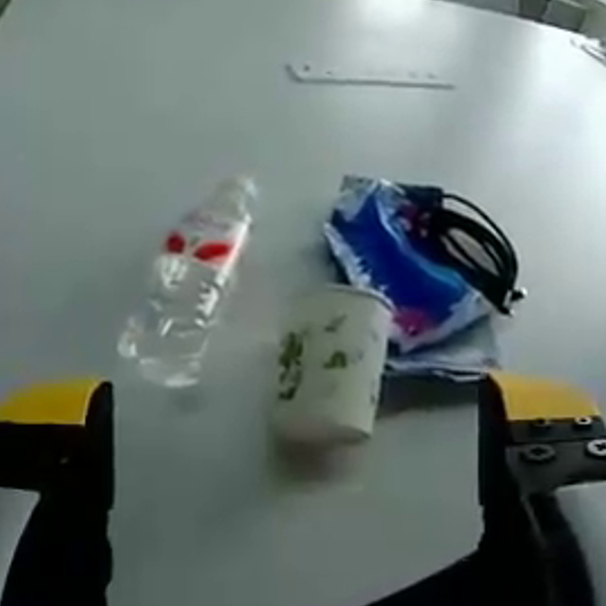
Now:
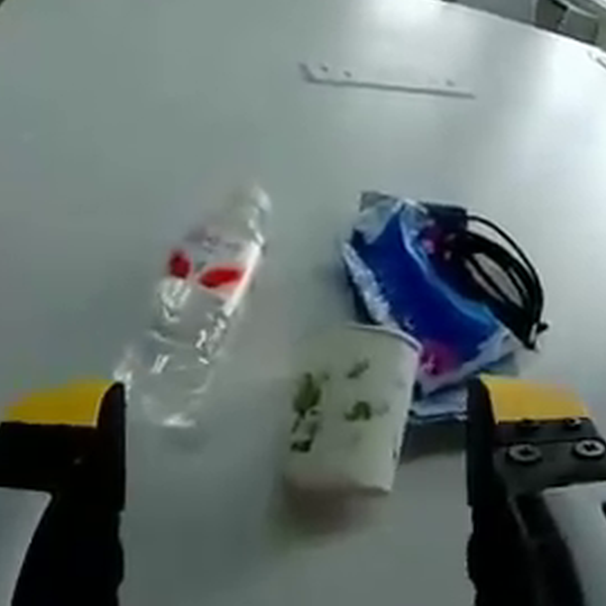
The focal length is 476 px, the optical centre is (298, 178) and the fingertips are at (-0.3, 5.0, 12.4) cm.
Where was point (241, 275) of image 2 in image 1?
[230, 249]
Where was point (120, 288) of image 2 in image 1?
[122, 268]
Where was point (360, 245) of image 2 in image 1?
[339, 223]
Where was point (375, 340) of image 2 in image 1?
[351, 299]
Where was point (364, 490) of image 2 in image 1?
[346, 435]
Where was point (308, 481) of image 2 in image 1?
[298, 433]
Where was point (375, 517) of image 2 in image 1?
[360, 464]
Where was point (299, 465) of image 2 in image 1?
[286, 414]
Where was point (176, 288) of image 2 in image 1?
[173, 264]
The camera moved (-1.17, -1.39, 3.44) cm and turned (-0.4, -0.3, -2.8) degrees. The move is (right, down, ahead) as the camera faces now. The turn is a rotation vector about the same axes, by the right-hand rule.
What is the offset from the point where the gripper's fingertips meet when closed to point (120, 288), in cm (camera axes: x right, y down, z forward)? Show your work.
Match in image 1: (122, 268)
Lens distortion: too large to triangulate
Depth by eye: about 28.9 cm
Right of the camera: about -11.6 cm
Down from the camera: about 7.1 cm
Offset = (right, down, depth) - fingertips = (-11.6, 7.1, 28.9) - (-0.3, 5.0, 12.4) = (-11.3, 2.1, 16.5) cm
If I closed now, would that point be between the fingertips? no
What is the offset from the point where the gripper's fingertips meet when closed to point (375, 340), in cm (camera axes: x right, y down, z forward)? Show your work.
Match in image 1: (351, 299)
Lens distortion: too large to triangulate
Depth by eye: about 22.6 cm
Right of the camera: about 3.9 cm
Down from the camera: about 8.1 cm
Offset = (right, down, depth) - fingertips = (3.9, 8.1, 22.6) - (-0.3, 5.0, 12.4) = (4.2, 3.1, 10.2) cm
If I closed now, would that point be between the fingertips? no
